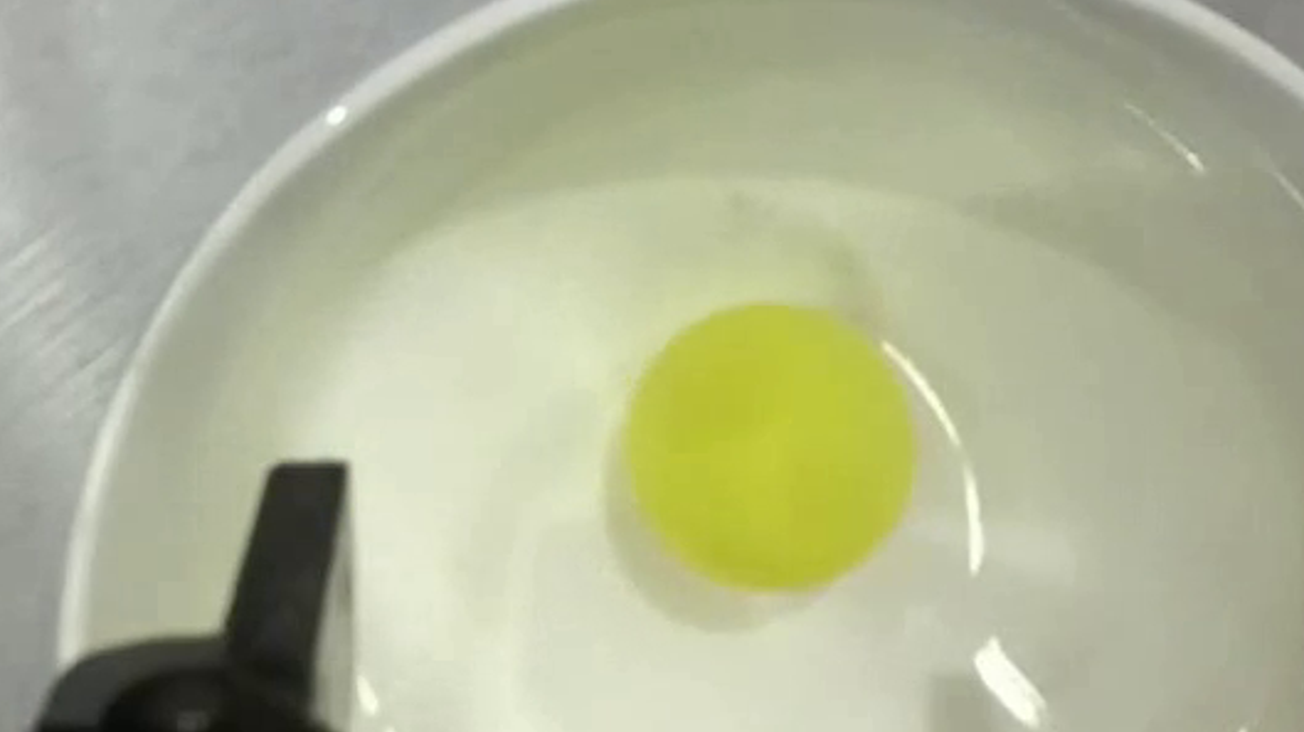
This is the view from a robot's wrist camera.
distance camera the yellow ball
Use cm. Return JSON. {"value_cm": 24.6}
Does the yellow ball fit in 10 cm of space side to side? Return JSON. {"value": true}
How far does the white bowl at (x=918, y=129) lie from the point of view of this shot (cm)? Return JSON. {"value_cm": 23.6}
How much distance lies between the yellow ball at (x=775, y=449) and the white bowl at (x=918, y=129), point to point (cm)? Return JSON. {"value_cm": 4.7}
